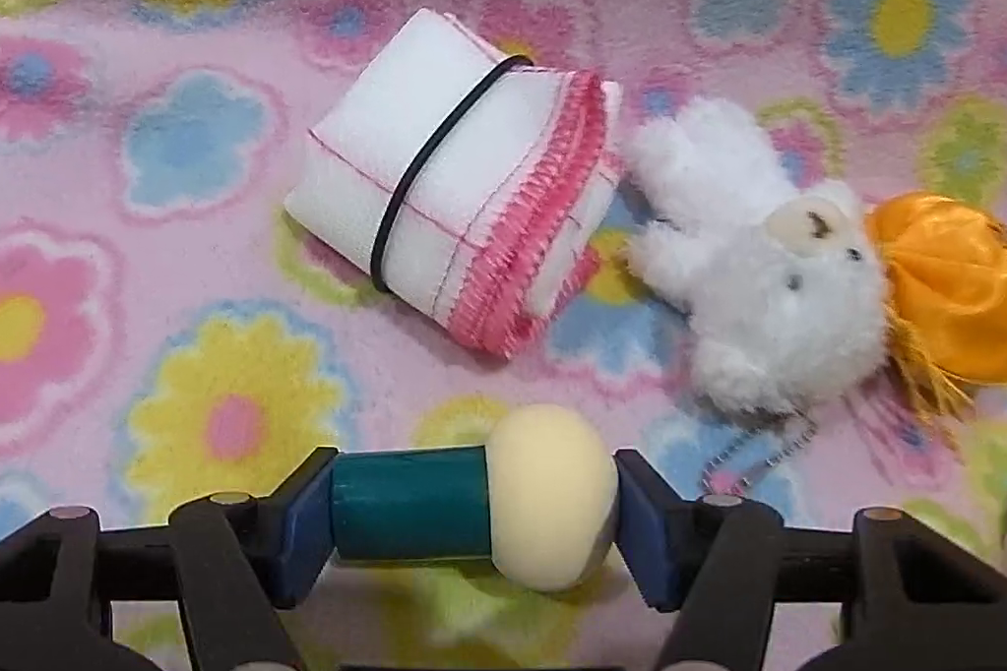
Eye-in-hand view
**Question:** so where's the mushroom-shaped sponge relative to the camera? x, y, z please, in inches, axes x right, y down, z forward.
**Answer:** 0.5, 1.2, 5.1

